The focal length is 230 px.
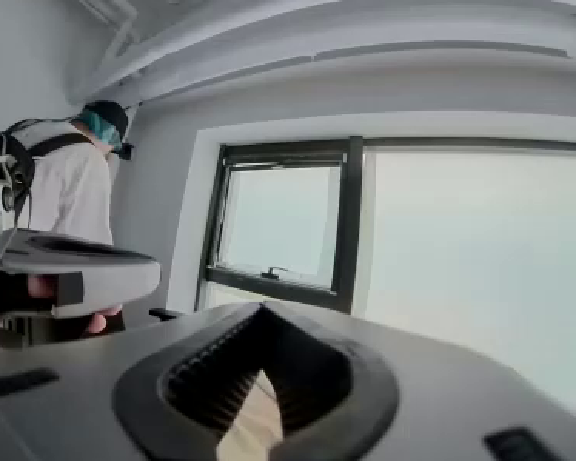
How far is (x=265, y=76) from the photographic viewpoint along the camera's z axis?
1.081 m

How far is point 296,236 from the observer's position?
140.6 centimetres

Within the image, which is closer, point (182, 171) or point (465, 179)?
point (465, 179)

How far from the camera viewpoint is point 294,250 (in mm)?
1405

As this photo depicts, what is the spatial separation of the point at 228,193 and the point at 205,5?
5.445 ft

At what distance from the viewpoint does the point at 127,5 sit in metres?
1.016

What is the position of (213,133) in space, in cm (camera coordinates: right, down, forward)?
(-47.0, -60.8, 132.6)

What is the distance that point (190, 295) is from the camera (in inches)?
56.23

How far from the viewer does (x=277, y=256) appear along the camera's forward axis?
56.63 inches

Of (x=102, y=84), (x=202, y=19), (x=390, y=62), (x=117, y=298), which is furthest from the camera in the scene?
(x=102, y=84)

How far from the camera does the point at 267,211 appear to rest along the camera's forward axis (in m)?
1.486

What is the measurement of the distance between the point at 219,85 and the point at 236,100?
15.1cm

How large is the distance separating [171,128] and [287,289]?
1307mm

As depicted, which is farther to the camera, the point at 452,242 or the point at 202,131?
the point at 202,131

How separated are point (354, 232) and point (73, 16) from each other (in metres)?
2.771

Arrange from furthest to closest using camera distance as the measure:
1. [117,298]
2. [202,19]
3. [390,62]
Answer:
[390,62] > [202,19] > [117,298]

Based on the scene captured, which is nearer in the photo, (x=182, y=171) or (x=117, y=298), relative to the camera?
(x=117, y=298)

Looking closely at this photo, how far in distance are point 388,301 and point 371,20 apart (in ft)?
4.224

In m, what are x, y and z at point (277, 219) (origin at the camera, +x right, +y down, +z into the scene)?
(-0.062, -0.066, 1.457)

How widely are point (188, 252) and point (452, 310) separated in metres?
1.500

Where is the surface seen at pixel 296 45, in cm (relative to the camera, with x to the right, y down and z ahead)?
(5.4, -76.3, 78.1)

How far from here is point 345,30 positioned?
0.685 m

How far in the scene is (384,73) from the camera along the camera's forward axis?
920 mm
